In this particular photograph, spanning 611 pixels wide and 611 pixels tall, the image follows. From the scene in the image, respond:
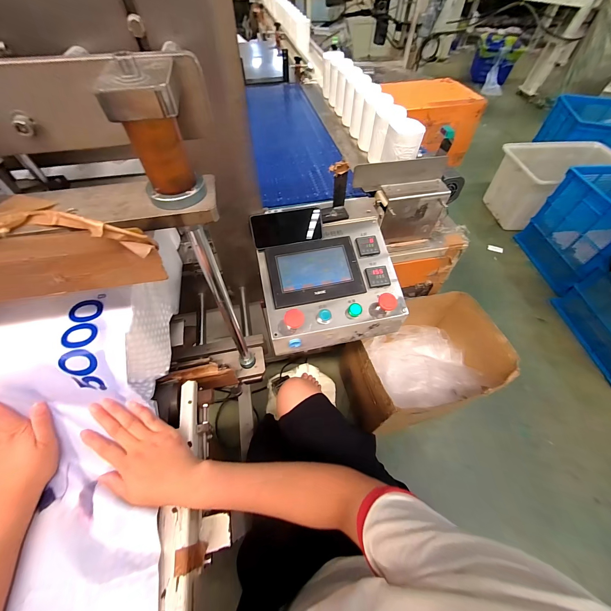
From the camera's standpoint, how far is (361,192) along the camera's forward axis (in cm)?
73.2

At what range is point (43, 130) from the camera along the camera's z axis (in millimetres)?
248

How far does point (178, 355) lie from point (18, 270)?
40.5cm

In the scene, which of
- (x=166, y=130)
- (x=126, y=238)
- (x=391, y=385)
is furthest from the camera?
(x=391, y=385)

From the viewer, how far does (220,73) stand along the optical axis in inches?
15.92

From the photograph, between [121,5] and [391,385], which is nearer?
[121,5]

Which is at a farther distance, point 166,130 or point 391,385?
point 391,385

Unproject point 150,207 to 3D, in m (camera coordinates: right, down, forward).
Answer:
(-0.146, -0.093, 0.253)

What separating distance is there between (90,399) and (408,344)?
1146 millimetres

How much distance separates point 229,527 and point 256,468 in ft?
0.308

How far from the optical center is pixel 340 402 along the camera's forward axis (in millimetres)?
1294

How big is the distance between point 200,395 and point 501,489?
4.758 ft

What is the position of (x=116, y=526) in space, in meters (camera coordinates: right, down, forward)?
(-0.234, 0.273, 0.332)

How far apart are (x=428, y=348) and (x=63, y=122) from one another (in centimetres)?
125.5

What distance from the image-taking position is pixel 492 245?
75.26 inches

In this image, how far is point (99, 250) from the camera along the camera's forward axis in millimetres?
250

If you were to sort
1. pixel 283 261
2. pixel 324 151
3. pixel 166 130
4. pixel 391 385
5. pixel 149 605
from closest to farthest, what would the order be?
pixel 166 130
pixel 149 605
pixel 283 261
pixel 324 151
pixel 391 385

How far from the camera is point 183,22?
347mm

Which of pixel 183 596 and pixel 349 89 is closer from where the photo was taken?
pixel 183 596

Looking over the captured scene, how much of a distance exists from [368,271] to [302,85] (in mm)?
1145

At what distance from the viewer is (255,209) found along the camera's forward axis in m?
0.585

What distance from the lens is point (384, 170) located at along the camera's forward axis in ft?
2.275

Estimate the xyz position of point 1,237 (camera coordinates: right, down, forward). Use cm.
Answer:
(-25.6, -5.7, 22.6)
